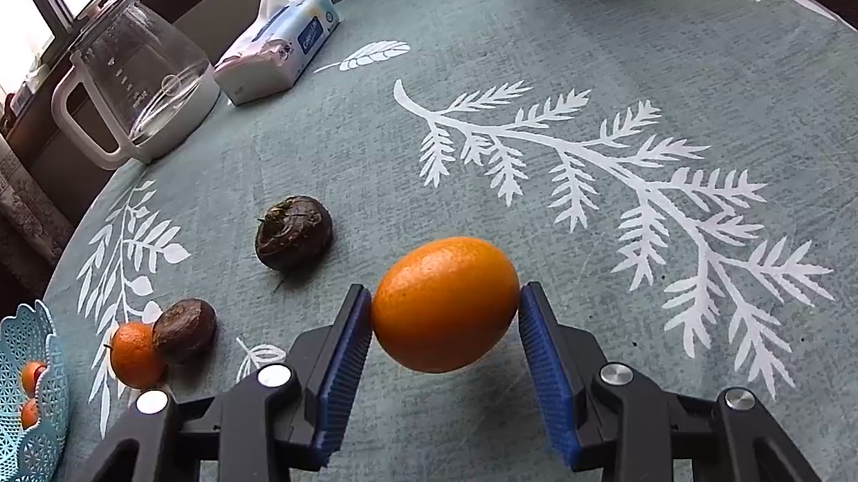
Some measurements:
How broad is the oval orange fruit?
Approximately 4.5 cm.
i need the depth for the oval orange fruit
Approximately 11.0 cm.
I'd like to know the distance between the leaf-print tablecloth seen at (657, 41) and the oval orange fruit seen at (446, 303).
Approximately 20.4 cm.
